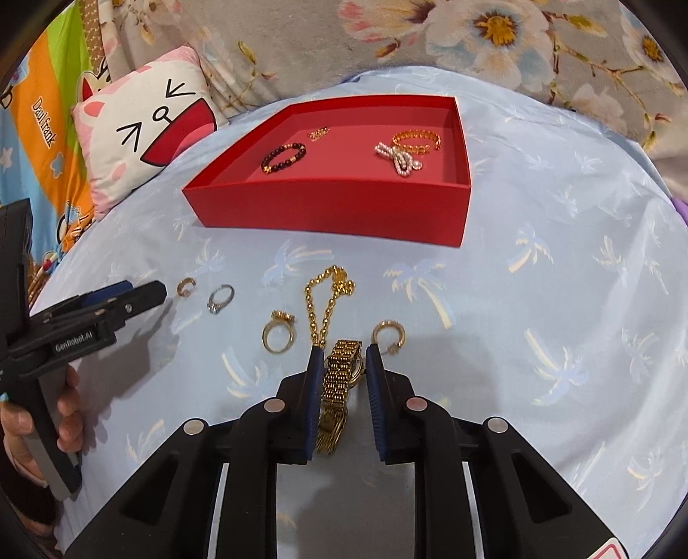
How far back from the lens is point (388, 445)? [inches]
Around 2.5 inches
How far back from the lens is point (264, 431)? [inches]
Around 2.5 inches
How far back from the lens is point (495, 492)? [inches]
Around 1.7 inches
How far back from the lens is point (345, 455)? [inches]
Around 4.1 inches
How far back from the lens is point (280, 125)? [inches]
Around 12.5 inches
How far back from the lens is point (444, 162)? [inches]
Around 9.4 inches
